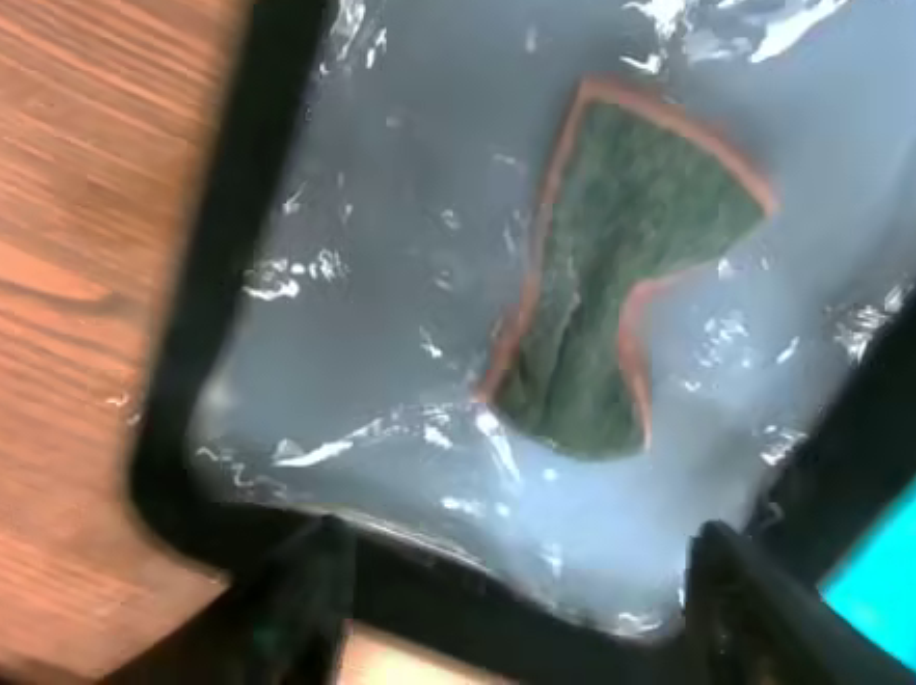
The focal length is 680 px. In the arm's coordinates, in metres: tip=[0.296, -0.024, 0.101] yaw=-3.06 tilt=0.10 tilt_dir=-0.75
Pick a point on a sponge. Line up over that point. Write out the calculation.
Sponge: at (655, 196)
Spot straight below the gripper: (543, 300)
Gap right in the picture: about 0.028 m
Gap up in the picture: about 0.030 m
Picture right, in the arm's axes = (cos(yaw), sin(yaw)) = (cos(-3.06), sin(-3.06)) = (-0.997, -0.082)
Picture up, in the arm's axes = (-sin(yaw), cos(yaw)) = (0.082, -0.997)
Move = gap right * picture right + gap up * picture up = 0.028 * (-0.997, -0.082) + 0.030 * (0.082, -0.997) = (-0.025, -0.032) m
Target = tip + move = (0.296, -0.024) + (-0.025, -0.032) = (0.271, -0.056) m
Length of the move = sqrt((-0.025)^2 + (-0.032)^2) = 0.041 m
Lined up already (within 0.02 m)? 0.041 >= 0.02, so no
